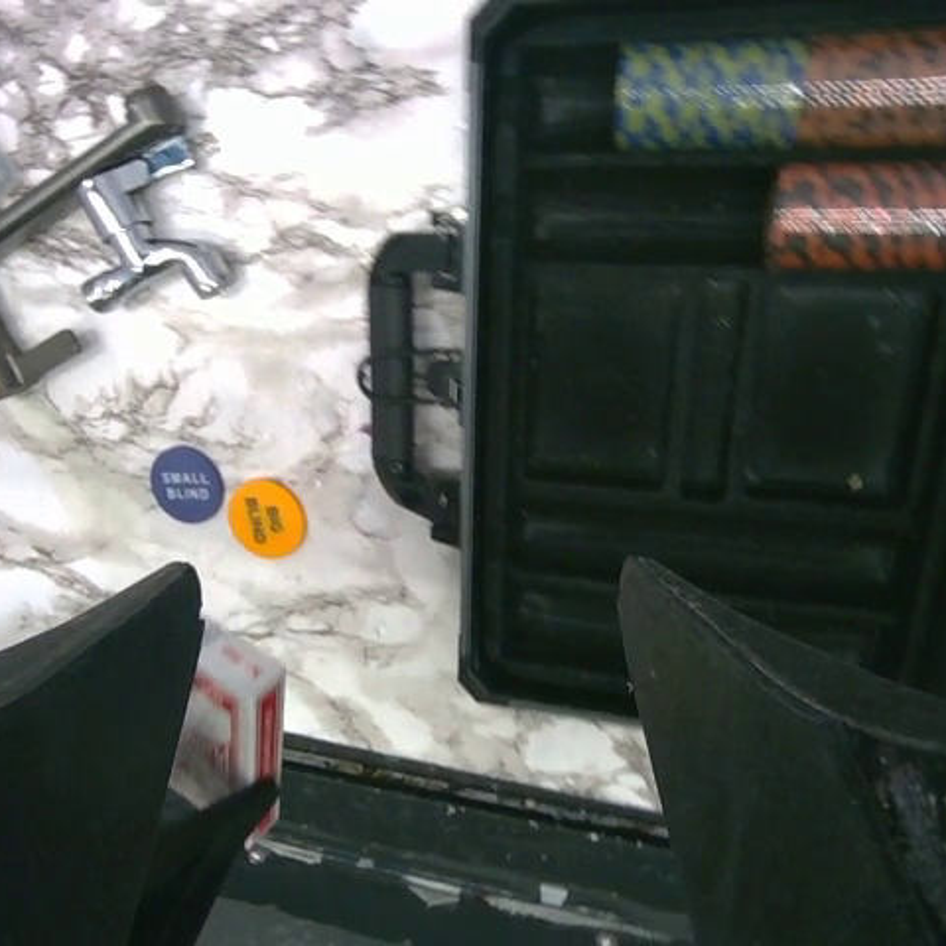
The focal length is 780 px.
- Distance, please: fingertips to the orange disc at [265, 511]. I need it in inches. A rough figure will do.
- 12 in.
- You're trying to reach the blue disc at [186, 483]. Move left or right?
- Left.
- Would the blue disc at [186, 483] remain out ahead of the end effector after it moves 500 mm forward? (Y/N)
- N.
